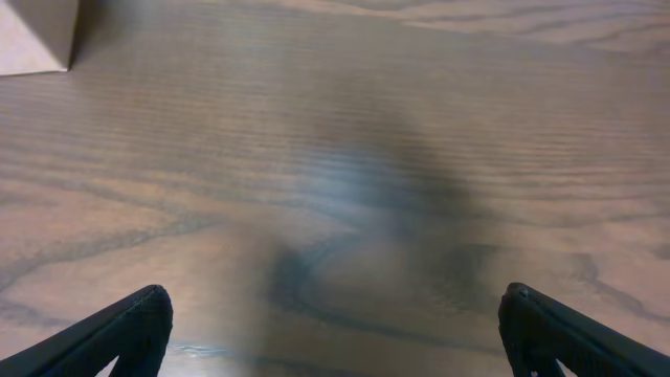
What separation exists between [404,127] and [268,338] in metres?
0.15

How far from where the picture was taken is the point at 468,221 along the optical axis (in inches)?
7.94

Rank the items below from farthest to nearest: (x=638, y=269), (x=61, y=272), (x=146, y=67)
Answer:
(x=146, y=67) > (x=638, y=269) > (x=61, y=272)

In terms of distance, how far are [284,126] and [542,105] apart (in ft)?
0.62

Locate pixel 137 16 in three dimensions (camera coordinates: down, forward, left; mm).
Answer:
(-128, 253, 146)

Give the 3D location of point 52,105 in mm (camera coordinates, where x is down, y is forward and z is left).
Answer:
(-52, 213, 176)

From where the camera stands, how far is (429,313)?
177 millimetres

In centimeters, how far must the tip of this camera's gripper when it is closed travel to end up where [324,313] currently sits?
8.3

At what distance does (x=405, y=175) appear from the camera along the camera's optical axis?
21.2cm

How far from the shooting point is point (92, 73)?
22.6 centimetres

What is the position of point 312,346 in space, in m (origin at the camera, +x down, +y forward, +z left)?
(0.078, 0.165, 0.009)

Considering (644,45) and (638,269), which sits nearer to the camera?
(638,269)

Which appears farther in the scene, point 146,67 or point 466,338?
point 146,67

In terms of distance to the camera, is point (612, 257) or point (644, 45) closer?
point (612, 257)

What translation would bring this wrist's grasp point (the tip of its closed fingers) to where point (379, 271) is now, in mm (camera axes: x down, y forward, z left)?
(11, 89, -26)

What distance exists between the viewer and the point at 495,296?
183 millimetres

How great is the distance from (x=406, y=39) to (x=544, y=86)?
4.38 inches

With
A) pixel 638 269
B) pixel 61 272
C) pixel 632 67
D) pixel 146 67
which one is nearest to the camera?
pixel 61 272

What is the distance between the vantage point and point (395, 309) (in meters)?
0.18

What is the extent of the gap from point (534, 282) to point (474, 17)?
0.721 ft

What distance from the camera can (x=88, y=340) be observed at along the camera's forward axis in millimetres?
68

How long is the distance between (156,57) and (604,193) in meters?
0.32

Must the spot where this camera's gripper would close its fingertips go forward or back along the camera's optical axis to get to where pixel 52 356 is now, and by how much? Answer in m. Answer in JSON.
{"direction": "back", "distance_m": 0.033}

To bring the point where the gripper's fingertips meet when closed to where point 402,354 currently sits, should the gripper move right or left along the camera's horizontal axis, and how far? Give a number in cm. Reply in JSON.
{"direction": "right", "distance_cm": 3.5}

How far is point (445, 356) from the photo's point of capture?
0.551ft

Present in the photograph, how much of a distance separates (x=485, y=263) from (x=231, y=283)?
139 millimetres

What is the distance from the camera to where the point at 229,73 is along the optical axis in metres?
0.24
